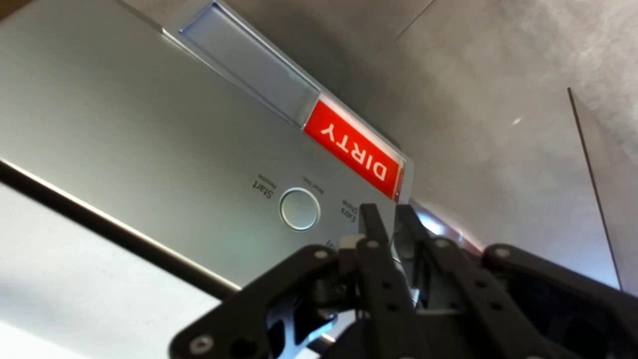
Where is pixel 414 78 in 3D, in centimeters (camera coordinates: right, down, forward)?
(21.9, -24.2, 85.5)

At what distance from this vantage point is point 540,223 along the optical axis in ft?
3.50

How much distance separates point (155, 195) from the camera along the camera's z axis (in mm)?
156

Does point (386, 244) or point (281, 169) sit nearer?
point (386, 244)

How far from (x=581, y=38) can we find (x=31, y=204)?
865mm

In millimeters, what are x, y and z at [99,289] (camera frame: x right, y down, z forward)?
(-82, 40, 135)

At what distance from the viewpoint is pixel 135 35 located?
0.18m

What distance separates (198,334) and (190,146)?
0.10m

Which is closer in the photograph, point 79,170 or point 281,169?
point 79,170

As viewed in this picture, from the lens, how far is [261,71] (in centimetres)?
21.5

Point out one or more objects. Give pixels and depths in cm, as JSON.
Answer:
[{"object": "red DIRTY label", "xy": [353, 146], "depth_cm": 24.0}, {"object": "round button", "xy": [299, 209], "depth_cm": 18.7}]

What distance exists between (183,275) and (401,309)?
0.10 metres

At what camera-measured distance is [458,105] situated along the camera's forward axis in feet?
2.86

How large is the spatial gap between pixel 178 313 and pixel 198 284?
1.4cm

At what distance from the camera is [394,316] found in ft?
0.28

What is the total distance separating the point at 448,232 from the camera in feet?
0.90

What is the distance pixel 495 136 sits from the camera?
2.963ft

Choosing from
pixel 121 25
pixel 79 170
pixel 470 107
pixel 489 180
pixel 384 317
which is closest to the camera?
pixel 384 317
